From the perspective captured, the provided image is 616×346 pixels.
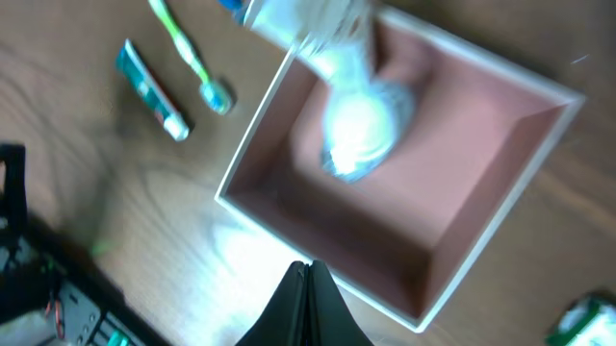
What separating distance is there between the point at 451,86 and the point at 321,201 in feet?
0.558

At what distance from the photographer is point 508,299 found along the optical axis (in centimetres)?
29.2

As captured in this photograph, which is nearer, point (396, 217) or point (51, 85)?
point (396, 217)

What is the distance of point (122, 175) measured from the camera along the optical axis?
1.309 feet

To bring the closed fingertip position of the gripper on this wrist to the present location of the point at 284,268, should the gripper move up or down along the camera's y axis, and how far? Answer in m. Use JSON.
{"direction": "down", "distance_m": 0.074}

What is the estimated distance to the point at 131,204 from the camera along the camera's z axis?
397 millimetres

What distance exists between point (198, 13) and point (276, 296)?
1.241 feet

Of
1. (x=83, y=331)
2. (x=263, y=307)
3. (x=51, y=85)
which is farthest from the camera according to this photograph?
(x=51, y=85)

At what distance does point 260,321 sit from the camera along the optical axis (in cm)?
6.4

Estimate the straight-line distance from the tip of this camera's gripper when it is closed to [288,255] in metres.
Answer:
0.259

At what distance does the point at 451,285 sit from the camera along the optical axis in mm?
220

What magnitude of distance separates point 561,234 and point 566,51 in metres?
0.164

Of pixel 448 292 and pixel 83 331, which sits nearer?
pixel 448 292

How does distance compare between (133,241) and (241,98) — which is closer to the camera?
(241,98)

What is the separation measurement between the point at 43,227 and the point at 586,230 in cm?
64.1

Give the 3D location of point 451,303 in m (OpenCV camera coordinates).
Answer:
(0.144, 0.130, 0.305)

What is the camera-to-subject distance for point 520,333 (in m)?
0.291

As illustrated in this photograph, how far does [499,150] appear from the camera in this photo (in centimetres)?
28.7

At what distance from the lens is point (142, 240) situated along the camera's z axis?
1.297 feet

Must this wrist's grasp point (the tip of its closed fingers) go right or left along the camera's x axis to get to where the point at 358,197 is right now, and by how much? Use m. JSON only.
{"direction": "right", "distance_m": 0.055}

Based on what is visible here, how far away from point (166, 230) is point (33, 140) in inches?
9.69

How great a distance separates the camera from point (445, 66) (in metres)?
0.266

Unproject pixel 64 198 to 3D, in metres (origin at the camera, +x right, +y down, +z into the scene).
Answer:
(-0.332, 0.037, 0.426)

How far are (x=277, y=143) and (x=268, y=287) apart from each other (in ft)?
0.540

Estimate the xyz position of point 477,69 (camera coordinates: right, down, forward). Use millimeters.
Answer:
(127, -75, 228)

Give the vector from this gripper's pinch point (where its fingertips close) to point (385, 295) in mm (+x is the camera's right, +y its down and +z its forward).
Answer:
(68, 70, 168)

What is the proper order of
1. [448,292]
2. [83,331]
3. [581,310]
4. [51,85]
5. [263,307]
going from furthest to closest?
[51,85] > [83,331] > [263,307] > [581,310] > [448,292]
